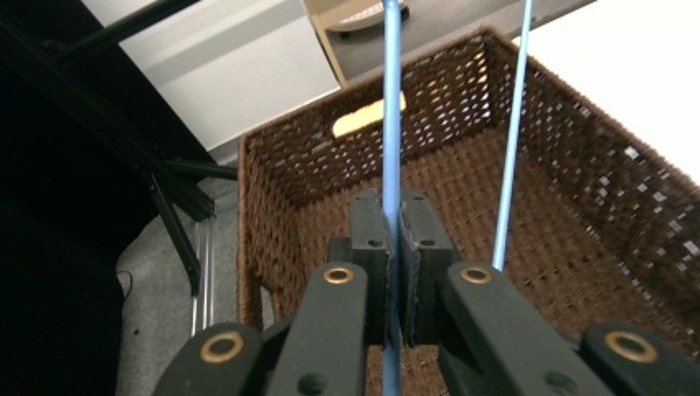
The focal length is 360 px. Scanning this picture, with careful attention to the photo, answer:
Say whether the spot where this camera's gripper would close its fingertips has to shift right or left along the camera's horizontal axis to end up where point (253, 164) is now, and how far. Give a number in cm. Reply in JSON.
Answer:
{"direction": "left", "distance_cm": 10.2}

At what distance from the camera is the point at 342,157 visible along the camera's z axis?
391mm

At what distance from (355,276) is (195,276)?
3.953ft

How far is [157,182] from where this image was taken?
45.52 inches

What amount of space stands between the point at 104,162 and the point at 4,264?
1.211ft

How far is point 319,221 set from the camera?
399 millimetres

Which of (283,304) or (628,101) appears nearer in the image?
(283,304)

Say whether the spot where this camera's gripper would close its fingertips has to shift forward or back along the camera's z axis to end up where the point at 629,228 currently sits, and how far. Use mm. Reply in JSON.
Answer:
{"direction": "forward", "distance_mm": 130}

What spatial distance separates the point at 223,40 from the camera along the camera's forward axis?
122.1 cm

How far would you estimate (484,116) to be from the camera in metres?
0.395

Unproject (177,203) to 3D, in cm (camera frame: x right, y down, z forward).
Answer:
(-60.7, 2.0, 125.2)

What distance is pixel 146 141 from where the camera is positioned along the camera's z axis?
1.117 metres

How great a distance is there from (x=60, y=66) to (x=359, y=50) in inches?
48.34

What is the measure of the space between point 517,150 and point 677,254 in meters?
0.178

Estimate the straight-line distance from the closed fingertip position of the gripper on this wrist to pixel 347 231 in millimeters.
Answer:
267

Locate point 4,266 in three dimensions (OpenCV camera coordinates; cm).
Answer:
(-84.5, 16.7, 86.9)

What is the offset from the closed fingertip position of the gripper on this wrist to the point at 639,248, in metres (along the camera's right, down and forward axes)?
(0.188, 0.027, 0.129)

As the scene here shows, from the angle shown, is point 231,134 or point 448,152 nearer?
point 448,152

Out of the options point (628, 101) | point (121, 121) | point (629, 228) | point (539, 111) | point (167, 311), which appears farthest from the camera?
point (167, 311)

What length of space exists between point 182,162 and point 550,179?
3.825 feet

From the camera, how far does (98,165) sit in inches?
42.85

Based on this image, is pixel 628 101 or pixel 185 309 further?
pixel 185 309

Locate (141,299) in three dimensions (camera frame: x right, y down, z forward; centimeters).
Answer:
(-69.0, 33.4, 117.2)

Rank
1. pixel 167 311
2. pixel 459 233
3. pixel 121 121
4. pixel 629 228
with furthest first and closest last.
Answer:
pixel 167 311 > pixel 121 121 > pixel 459 233 > pixel 629 228

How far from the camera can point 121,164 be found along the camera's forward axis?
44.80 inches

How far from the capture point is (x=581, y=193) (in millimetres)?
287
